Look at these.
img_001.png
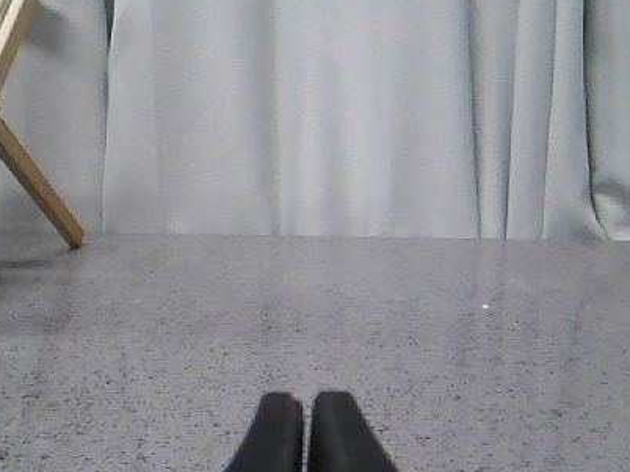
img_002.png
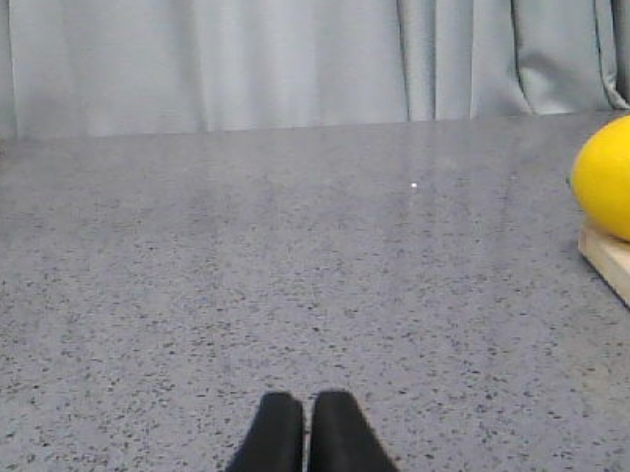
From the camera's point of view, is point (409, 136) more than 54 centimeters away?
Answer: Yes
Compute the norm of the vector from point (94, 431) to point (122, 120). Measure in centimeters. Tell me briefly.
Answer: It comes to 49.6 centimeters.
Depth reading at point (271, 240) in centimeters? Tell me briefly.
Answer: The depth is 46.9 centimeters.
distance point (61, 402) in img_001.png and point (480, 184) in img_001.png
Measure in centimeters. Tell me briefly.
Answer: Just about 47.6 centimeters.
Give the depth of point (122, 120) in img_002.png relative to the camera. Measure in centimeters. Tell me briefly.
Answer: Around 74.1 centimeters.
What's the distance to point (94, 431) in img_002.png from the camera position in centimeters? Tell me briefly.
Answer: About 29.2 centimeters from the camera.
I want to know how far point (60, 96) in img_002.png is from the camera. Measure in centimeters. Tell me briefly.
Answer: About 72.9 centimeters from the camera.
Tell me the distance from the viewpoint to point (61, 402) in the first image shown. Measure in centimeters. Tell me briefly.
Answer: Around 41.5 centimeters.
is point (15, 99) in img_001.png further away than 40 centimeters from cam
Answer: Yes
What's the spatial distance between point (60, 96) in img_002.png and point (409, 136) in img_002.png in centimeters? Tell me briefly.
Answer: ~33.1 centimeters
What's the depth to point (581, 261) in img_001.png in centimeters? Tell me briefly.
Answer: About 67.8 centimeters.
